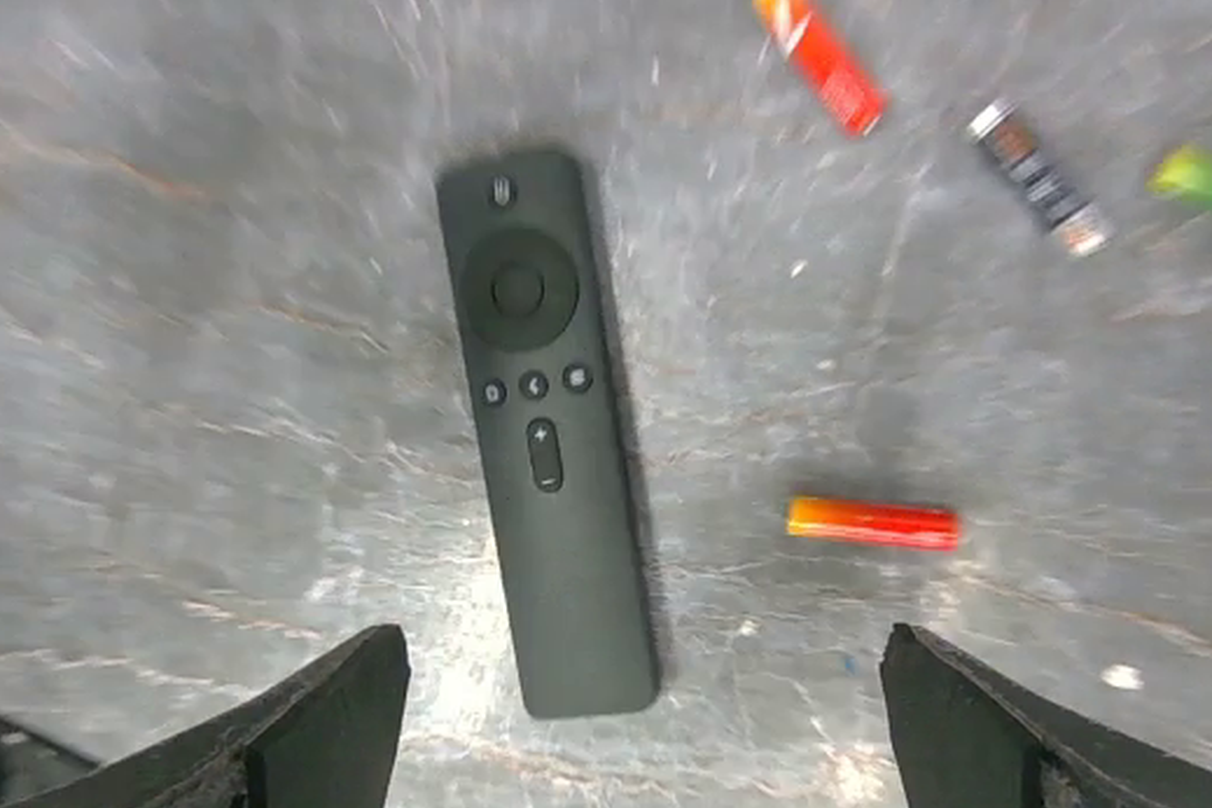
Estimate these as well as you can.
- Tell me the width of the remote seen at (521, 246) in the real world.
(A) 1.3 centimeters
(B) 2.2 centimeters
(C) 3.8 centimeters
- (C) 3.8 centimeters
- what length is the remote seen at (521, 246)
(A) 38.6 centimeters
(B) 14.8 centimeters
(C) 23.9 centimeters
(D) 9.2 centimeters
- (B) 14.8 centimeters
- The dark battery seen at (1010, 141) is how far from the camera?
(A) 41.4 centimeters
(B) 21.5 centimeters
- (B) 21.5 centimeters
